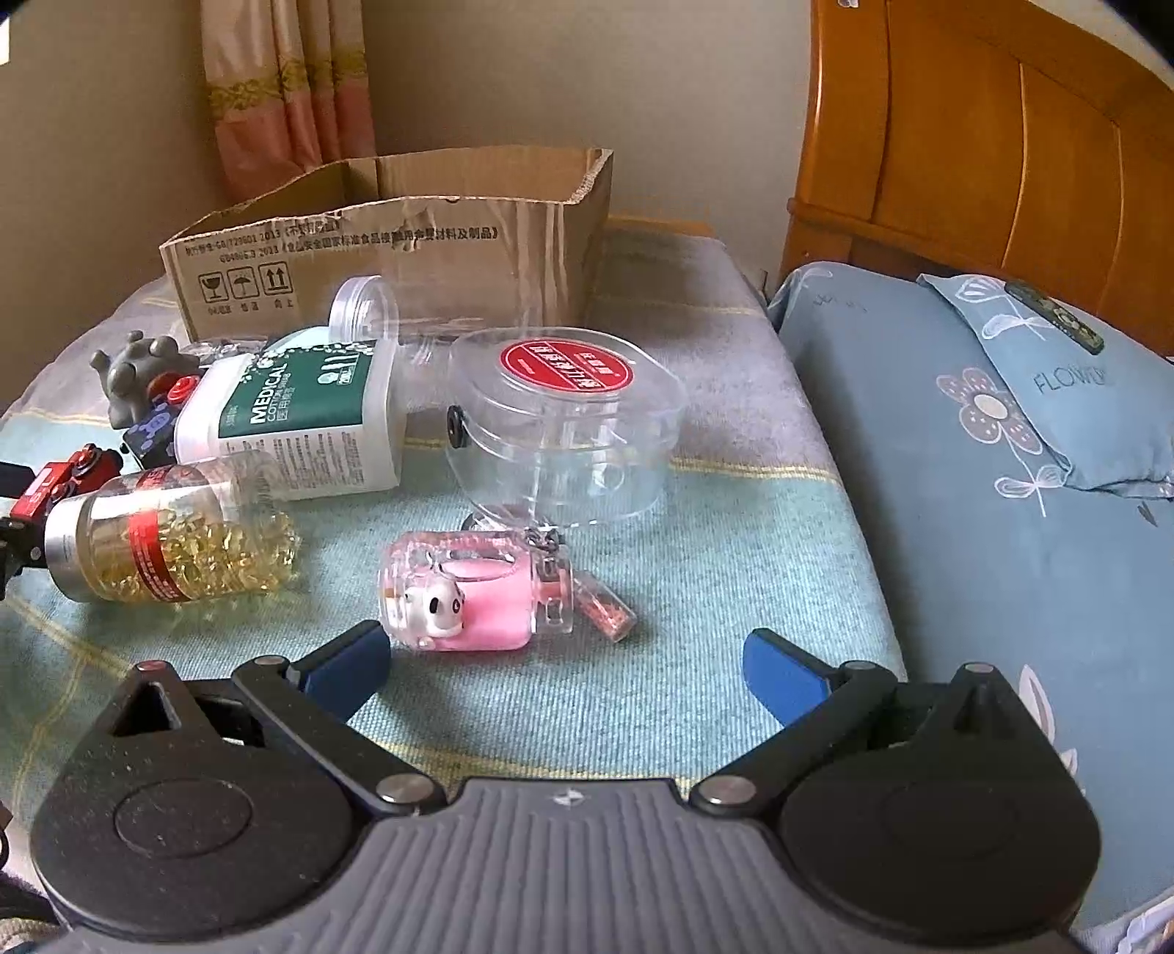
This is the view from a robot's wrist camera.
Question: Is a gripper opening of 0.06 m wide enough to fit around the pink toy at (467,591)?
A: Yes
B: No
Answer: A

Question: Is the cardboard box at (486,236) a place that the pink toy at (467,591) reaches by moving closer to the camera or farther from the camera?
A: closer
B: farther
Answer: B

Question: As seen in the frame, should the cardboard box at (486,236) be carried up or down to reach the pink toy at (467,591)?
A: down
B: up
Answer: A

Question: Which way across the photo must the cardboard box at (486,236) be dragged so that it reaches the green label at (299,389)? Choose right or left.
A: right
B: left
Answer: B

